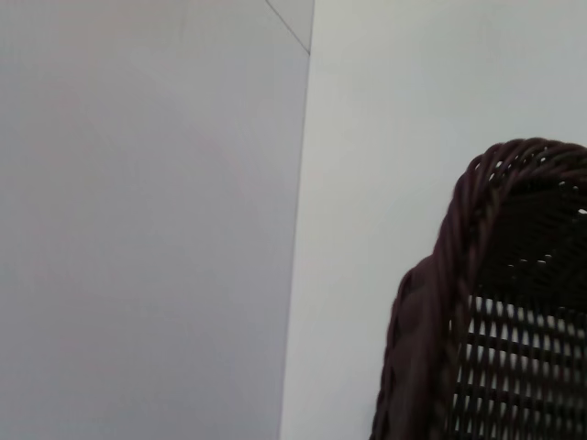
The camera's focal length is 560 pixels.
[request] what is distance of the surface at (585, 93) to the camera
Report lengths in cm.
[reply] The camera is 40.9 cm from the surface at (585, 93).
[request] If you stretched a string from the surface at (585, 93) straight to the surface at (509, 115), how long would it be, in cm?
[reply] My estimate is 5.3 cm.
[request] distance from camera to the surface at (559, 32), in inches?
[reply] About 16.9 in.
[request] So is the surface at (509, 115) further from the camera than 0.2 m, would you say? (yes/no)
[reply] Yes.
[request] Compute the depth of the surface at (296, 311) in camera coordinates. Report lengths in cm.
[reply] It's roughly 43.0 cm from the lens.
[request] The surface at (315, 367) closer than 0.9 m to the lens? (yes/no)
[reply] Yes.
